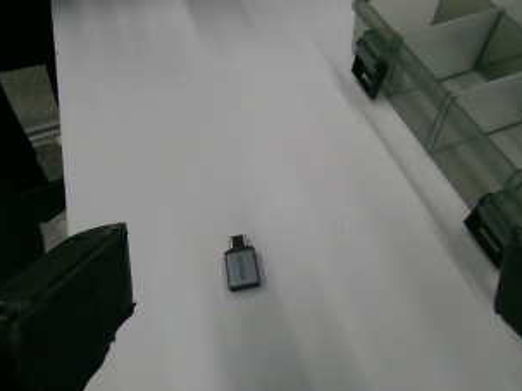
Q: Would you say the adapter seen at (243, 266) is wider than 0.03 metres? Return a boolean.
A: False
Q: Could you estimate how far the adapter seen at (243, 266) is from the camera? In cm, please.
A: It's roughly 17.2 centimetres from the lens.
